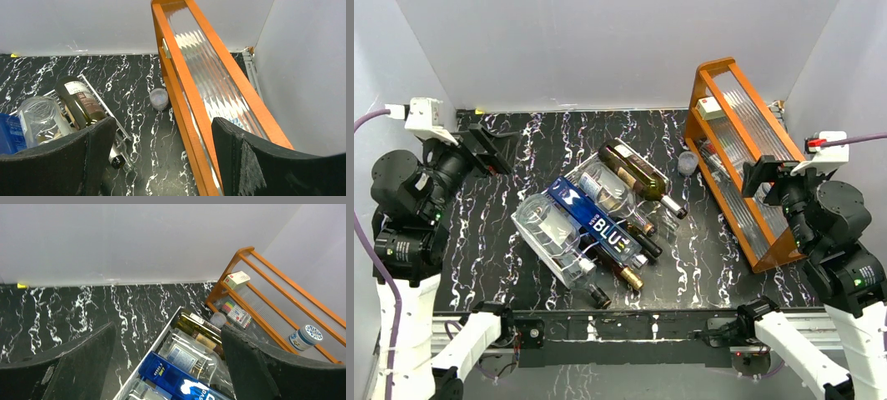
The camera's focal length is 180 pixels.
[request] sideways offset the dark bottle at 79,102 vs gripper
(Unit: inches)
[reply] left: 8.5 inches
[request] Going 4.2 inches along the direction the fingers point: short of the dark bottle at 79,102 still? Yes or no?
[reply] yes
